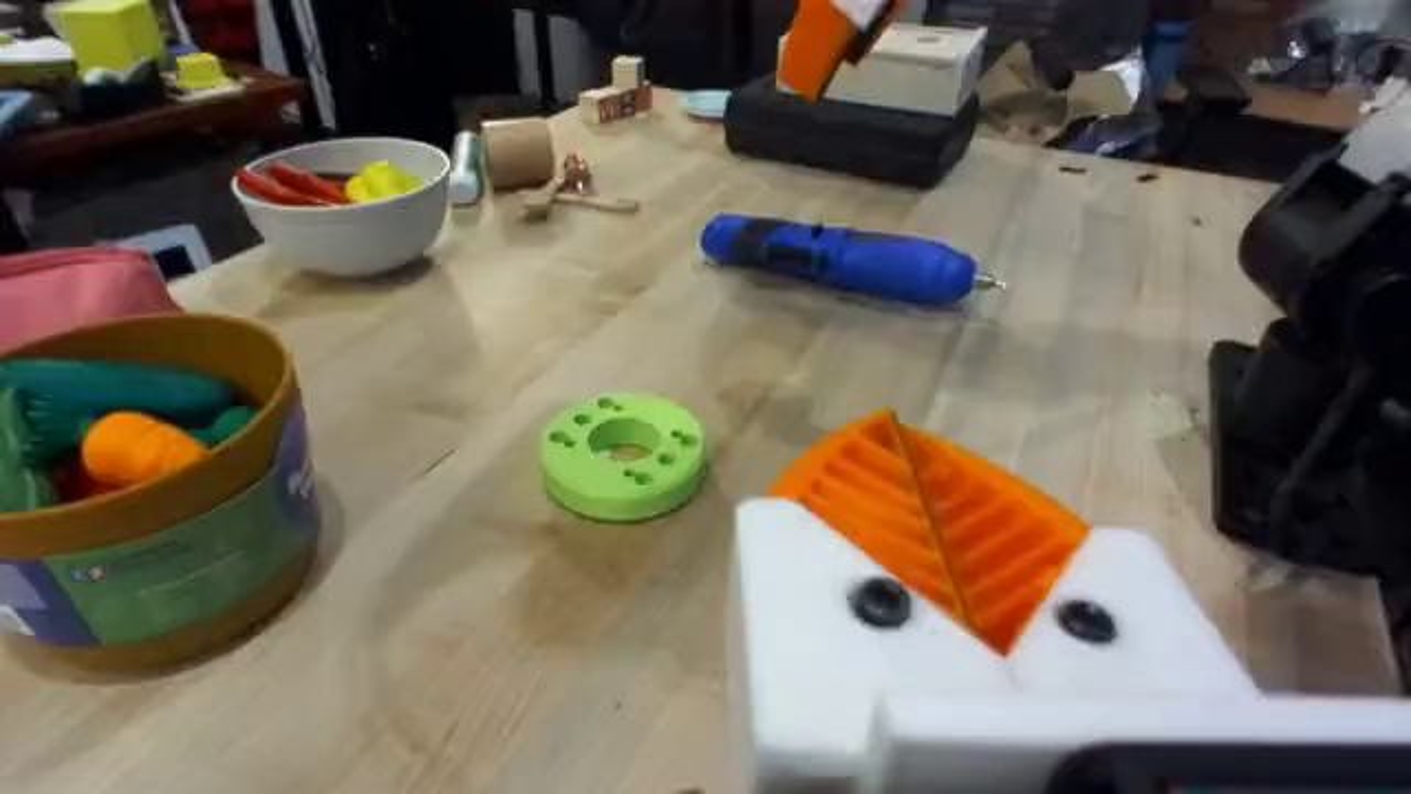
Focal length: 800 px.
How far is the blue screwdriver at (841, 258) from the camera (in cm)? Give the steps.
True span ≈ 23.3 cm
Endpoints: (702, 235), (1004, 285)
Apparent span = √((1004 − 702)² + (285 − 235)²) = 306 px
Depth = focal length × true span ÷ apparent span = 800 × 23.3 ÷ 306 = 60.9 cm
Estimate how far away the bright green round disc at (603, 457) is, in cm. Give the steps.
True span ≈ 8.3 cm
Endpoints: (541, 457), (704, 457)
Apparent span = 704 − 541 = 163 px
Depth = focal length × true span ÷ apparent span = 800 × 8.3 ÷ 163 = 40.7 cm
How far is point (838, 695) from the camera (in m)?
0.095
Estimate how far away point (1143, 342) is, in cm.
55.3
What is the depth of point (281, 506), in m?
0.327
